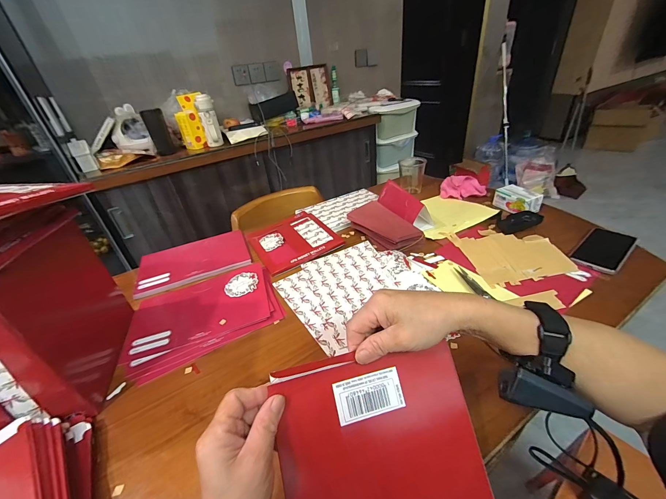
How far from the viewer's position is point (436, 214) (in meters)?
0.81

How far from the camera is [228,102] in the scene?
58.92 inches

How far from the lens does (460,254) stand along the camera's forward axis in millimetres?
642

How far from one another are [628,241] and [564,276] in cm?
18.5

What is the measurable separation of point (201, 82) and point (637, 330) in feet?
7.13

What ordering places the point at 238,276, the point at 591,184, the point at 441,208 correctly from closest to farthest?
the point at 238,276
the point at 441,208
the point at 591,184

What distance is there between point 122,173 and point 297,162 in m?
0.74

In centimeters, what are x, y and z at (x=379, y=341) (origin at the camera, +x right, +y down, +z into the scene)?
(4.7, 9.3, 29.6)

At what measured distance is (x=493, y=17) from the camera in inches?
71.76

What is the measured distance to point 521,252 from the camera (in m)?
0.60

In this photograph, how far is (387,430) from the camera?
11.62 inches

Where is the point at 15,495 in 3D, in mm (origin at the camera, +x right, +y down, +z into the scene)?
(-320, 248, 293)

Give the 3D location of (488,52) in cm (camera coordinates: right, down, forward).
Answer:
(103.5, -131.0, 193.8)

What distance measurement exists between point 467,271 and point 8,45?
1.65m

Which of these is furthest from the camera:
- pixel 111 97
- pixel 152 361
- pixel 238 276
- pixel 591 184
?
pixel 591 184

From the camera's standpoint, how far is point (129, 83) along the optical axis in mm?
1277

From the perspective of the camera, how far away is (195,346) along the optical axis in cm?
50.9

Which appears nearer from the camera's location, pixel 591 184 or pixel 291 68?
pixel 291 68

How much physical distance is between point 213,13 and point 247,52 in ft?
0.64

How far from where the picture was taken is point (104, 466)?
0.37m

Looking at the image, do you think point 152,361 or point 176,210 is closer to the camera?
point 152,361

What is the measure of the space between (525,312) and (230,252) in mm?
644

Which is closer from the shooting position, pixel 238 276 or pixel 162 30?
pixel 238 276
